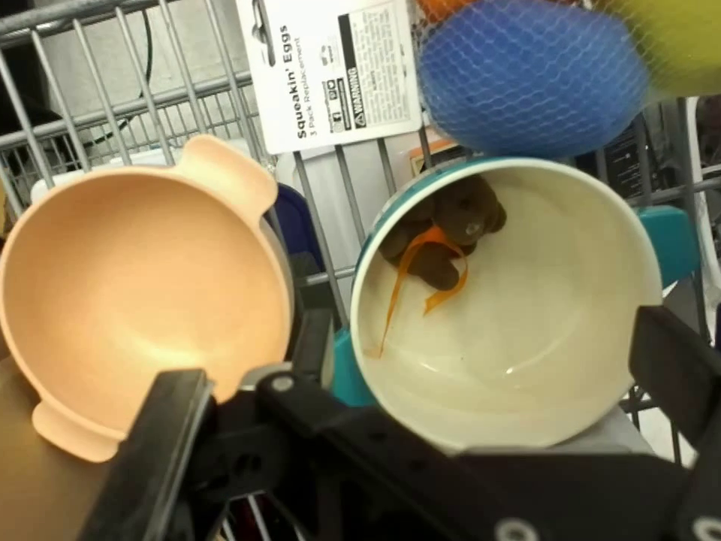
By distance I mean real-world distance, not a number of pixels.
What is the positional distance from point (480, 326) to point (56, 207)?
20.1 cm

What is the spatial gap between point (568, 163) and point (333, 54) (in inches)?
4.26

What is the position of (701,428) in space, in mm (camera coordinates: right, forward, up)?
(81, 126, -37)

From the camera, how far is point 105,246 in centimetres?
26.6

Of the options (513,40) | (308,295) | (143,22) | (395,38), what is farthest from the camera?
(143,22)

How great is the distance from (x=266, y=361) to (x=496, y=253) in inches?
4.87

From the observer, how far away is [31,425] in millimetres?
250

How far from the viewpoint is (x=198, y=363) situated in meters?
0.282

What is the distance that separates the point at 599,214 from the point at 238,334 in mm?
178

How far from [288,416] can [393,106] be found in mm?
155

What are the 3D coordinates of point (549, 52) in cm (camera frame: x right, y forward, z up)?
(6.6, 19.1, 7.7)

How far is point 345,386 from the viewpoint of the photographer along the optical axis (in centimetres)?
23.7

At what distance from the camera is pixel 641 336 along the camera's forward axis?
15.4cm

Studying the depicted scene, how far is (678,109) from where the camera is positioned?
681 mm

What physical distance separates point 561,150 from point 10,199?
26.1 cm

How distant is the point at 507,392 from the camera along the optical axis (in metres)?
0.270

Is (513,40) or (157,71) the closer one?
(513,40)

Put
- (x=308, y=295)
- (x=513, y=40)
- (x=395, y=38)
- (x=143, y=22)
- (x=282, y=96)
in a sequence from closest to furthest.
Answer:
1. (x=513, y=40)
2. (x=395, y=38)
3. (x=282, y=96)
4. (x=308, y=295)
5. (x=143, y=22)

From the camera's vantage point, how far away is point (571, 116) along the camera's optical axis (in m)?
0.198

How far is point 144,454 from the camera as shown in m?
0.095

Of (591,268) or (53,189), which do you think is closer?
(53,189)

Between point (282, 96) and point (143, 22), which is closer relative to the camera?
point (282, 96)

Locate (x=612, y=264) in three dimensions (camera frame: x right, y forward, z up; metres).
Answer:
(0.110, 0.235, 0.002)
